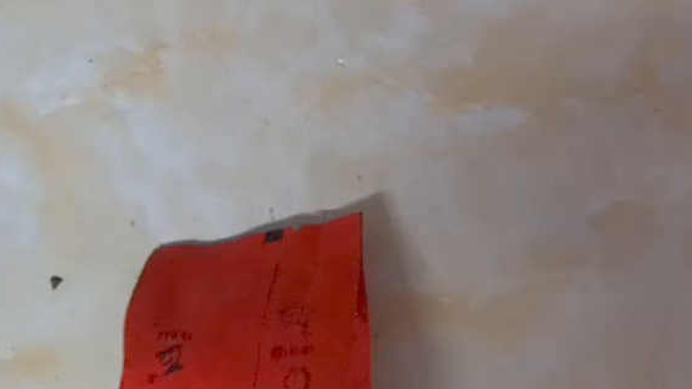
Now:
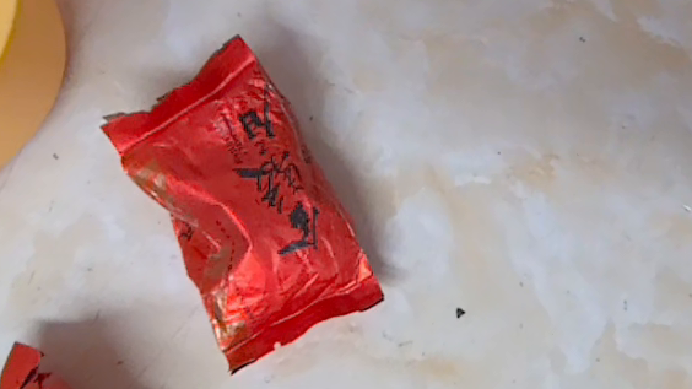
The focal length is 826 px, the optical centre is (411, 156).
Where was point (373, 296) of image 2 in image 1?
out of view
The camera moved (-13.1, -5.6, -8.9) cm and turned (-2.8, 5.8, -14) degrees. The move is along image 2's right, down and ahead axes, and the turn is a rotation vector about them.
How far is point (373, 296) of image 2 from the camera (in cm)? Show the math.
Match in image 1: out of view, so can't triangulate
Estimated depth ≈ 27.7 cm
